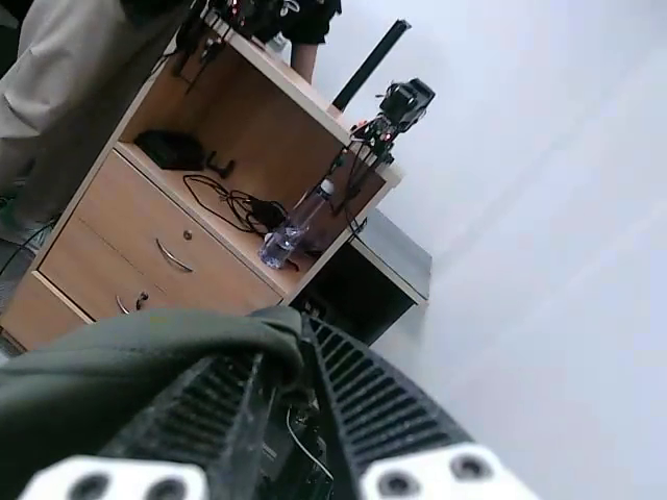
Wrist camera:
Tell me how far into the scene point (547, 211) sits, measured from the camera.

1.50m from the camera.

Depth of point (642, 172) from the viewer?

Approximately 1.42m.

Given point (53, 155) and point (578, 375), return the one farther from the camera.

It's point (578, 375).

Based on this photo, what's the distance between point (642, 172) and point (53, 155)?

1.60m or so.

